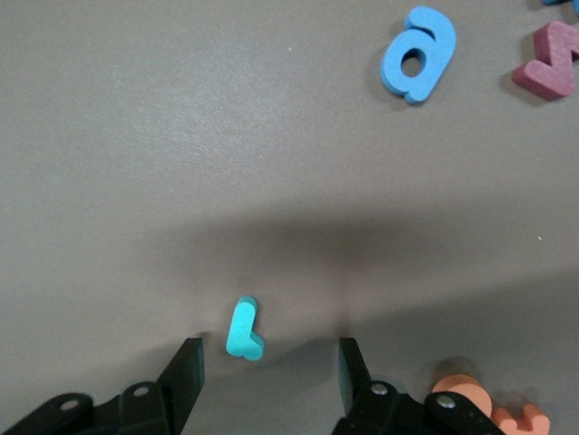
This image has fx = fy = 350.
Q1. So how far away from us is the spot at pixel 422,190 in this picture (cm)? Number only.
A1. 15.3

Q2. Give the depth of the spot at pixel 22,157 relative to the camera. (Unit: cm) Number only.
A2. 14.9

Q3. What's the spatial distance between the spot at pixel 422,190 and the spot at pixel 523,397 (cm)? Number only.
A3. 11.3

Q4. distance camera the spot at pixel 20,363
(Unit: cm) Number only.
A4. 16.2

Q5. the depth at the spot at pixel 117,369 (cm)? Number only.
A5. 16.3

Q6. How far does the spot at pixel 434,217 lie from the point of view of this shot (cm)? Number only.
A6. 15.5

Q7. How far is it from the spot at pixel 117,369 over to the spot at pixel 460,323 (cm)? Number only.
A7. 16.2

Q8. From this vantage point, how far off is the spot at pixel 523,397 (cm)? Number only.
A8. 16.7

